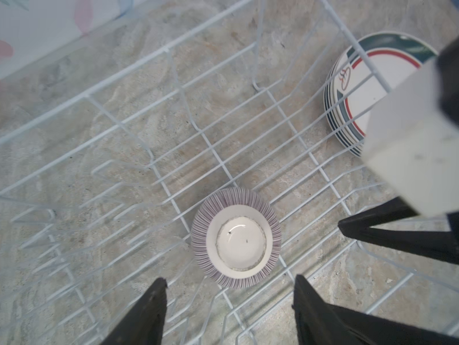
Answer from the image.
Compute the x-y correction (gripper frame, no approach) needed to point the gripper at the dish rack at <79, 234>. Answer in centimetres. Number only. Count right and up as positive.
-19.9, -9.5
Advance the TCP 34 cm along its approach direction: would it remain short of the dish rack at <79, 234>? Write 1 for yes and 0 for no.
0
